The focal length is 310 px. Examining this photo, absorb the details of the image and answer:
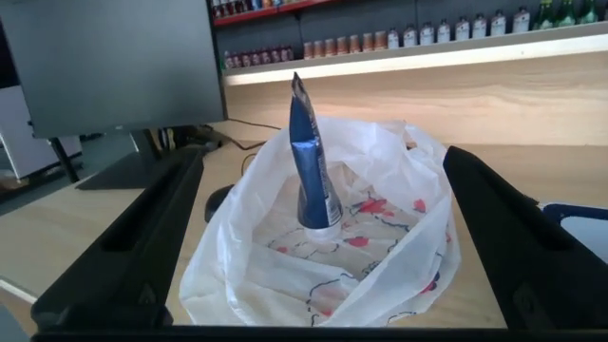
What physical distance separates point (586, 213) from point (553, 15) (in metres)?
1.662

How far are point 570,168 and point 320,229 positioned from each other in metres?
0.365

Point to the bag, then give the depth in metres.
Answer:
(380,275), 0.258 metres

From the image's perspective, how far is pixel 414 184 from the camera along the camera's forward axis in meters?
0.396

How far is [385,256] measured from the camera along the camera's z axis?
0.331 m

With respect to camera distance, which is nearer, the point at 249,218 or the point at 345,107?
the point at 249,218

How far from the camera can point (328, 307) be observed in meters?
0.276

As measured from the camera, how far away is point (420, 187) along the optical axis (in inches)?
15.23

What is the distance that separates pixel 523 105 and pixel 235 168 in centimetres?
52.2

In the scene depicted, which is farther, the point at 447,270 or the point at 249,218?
the point at 249,218

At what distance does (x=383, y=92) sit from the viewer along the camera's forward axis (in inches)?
22.94

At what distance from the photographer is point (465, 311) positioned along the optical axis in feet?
0.852

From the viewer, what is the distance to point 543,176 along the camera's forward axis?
422 mm

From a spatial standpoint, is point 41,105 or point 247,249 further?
point 41,105

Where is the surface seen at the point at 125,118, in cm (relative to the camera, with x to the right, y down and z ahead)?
(-37.8, -11.3, 67.3)

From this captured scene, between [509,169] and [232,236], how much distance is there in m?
0.405

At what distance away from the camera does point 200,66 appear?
571 millimetres

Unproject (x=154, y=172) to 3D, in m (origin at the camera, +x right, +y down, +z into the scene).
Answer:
(-0.321, 0.004, 0.684)
